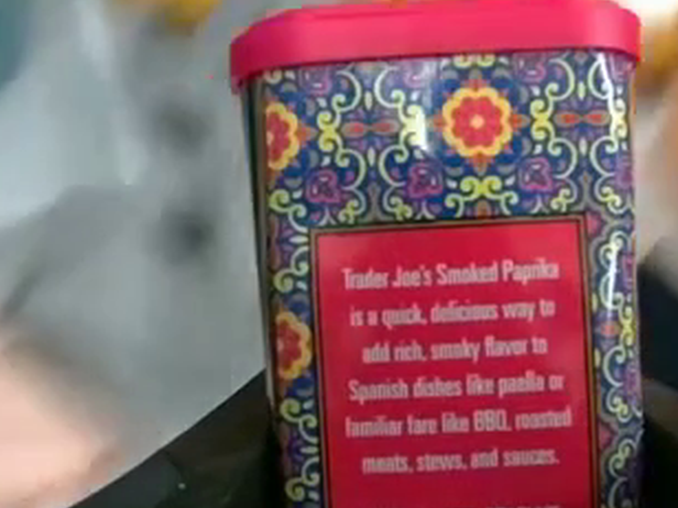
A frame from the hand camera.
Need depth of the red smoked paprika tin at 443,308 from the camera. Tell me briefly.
I'd say 7.7cm.
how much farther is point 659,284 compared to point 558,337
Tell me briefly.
Just about 25.9cm.
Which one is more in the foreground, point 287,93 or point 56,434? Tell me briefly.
Point 287,93.
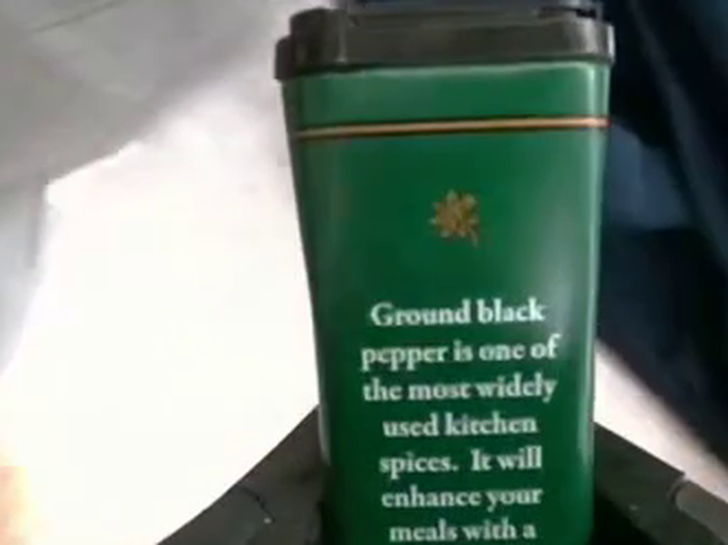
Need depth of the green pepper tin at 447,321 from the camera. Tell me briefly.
I'd say 6.3cm.
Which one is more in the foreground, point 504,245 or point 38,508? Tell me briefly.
Point 504,245.
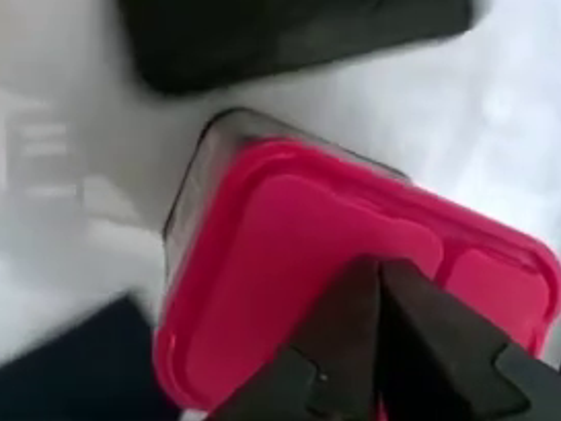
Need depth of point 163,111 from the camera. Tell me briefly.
I'd say 18.4cm.
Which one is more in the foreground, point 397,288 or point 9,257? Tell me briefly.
Point 397,288.
